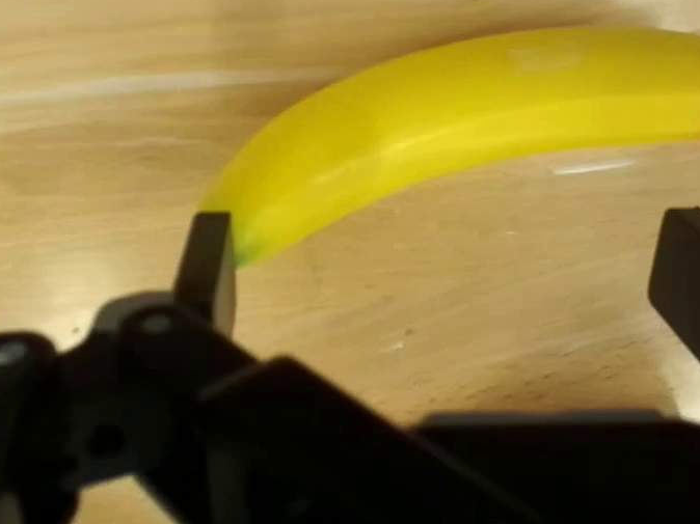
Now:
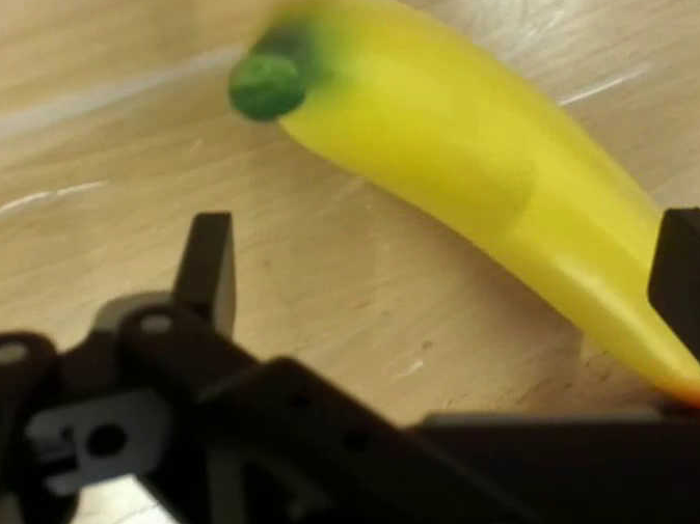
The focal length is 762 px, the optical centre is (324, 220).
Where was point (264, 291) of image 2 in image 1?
[300, 253]
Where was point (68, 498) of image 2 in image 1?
on the gripper
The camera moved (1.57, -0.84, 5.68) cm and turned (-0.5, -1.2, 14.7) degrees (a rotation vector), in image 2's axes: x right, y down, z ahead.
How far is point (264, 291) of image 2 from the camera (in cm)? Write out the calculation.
Same point in image 1: (300, 253)
Lens distortion: small
Without the rotation = (300, 253) rotated by (0.5, 1.2, -14.7) degrees = (324, 249)
Parallax in x = 324 − 264 = 60 px
Pixels from centre = 324 − 324 = 0 px
Depth = (focal length × move right − pixels from centre × move ahead) / parallax = (762 × 1.57 − 0 × 5.68) / 60 = (1196.34 − 0) / 60 = 1196.34 / 60 = 19.9 cm
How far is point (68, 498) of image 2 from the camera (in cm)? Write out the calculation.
Same point in image 1: it moves with the camera, so can't triangulate
Estimated depth ≈ 10.9 cm
